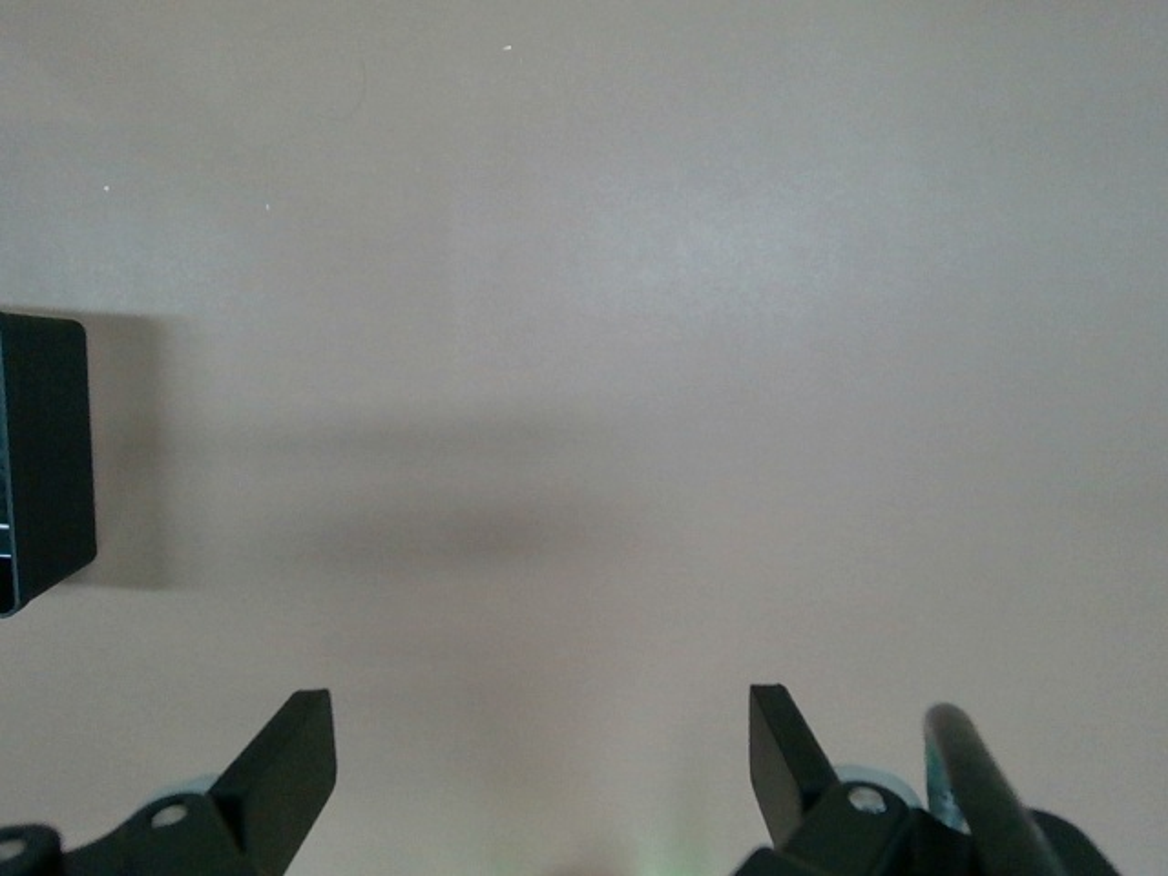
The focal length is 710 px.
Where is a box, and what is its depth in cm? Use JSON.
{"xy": [39, 458], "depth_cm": 55.7}
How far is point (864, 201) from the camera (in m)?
0.591
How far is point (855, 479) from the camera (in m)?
0.631
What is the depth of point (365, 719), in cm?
68.3
